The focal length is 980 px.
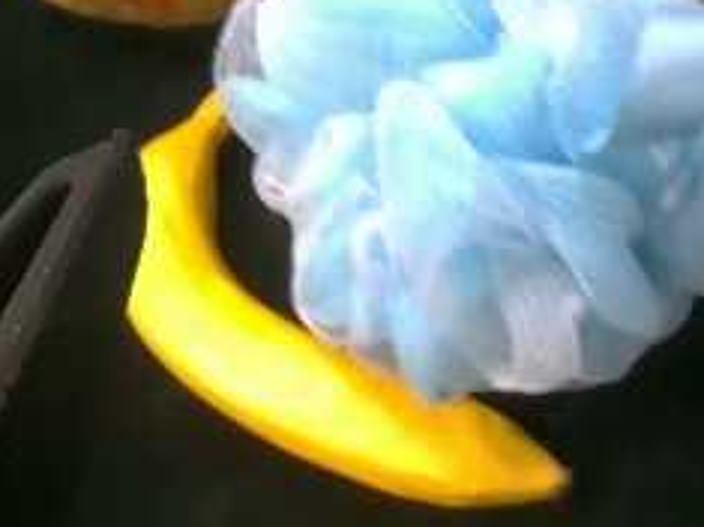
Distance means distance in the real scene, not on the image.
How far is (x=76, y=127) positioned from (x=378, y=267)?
20.8cm

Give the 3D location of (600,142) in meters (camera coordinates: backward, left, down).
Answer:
(-0.203, -0.053, -0.026)

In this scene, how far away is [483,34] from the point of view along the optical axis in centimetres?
21.3

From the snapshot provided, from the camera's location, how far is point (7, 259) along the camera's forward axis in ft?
0.39

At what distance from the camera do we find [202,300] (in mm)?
304

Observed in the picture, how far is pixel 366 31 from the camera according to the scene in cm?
21.8

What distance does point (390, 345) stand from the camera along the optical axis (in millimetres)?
230

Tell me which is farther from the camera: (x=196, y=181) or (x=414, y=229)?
(x=196, y=181)

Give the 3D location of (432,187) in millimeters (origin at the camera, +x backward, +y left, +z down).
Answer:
(-208, -18, -16)

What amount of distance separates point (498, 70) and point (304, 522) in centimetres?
16.1

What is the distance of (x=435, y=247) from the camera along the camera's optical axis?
0.690 ft

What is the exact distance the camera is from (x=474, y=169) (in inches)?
8.06

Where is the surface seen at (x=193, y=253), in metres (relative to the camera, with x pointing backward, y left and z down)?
(-0.315, 0.050, -0.004)

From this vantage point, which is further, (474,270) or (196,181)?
(196,181)

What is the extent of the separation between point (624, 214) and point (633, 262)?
1.2 cm

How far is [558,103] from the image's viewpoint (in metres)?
0.20

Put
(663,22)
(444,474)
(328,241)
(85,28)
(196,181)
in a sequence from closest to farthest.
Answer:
(663,22)
(328,241)
(444,474)
(196,181)
(85,28)

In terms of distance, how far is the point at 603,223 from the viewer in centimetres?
20.8

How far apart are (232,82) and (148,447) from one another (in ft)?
0.47

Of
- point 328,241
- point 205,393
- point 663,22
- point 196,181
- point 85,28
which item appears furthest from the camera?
point 85,28

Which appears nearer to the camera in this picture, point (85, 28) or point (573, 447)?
point (573, 447)

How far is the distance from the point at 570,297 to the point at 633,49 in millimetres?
55

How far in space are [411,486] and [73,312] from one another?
0.549 ft
